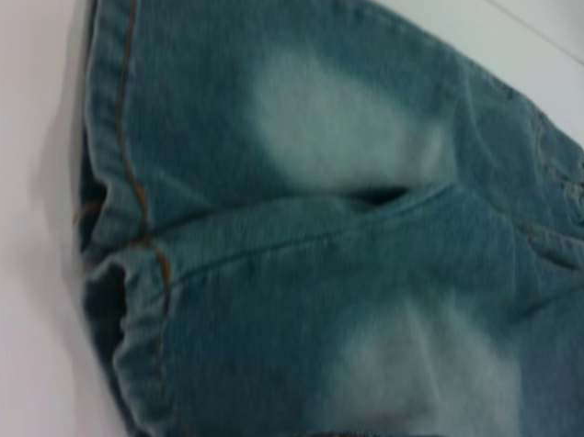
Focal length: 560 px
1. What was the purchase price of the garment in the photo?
The photo cannot show that.
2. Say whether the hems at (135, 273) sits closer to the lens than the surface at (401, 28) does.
yes
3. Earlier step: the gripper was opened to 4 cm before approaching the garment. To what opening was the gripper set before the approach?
4 cm
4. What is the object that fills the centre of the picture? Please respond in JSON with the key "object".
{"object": "denim garment with two legs"}
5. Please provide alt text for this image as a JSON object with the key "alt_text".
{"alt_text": "Blurry close-up of blue denim bottoms with faded patches and orange-brown stitching, lying on a pale surface."}
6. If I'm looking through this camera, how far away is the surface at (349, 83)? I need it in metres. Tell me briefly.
Somewhere near 0.334 m.
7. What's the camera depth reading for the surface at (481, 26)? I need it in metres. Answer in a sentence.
The camera is 0.514 m from the surface at (481, 26).
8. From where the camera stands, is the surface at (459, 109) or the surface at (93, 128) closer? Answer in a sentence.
The surface at (93, 128) is closer.
